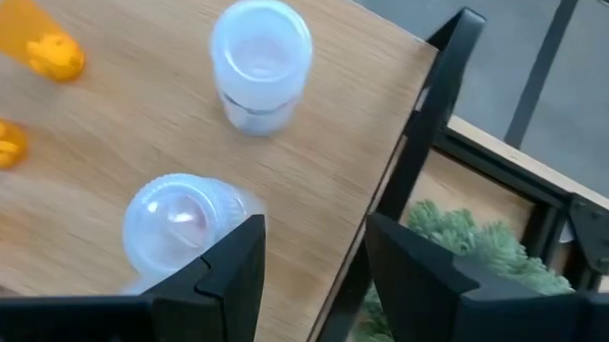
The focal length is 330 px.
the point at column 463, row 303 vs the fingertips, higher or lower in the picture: lower
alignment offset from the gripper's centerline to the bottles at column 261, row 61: 0.8 in to the left, 2.0 in up
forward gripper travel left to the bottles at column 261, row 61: 0.7 in
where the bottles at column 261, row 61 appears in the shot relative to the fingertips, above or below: above
